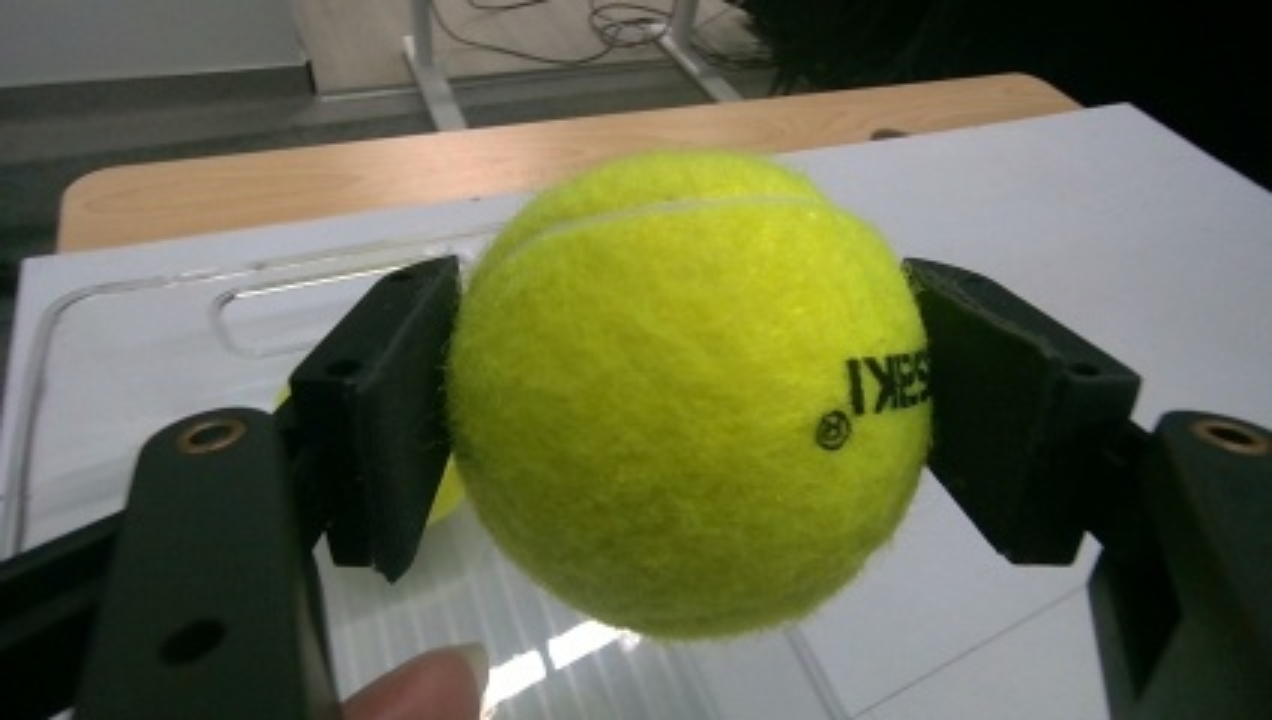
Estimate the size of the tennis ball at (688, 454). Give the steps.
Physical span: about 6.5 cm
Opposite edges: (688, 154), (688, 637)
Span in pixels = 637 - 154 = 483 px
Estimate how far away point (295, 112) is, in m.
1.598
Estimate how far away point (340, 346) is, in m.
0.081
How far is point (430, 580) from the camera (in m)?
0.221
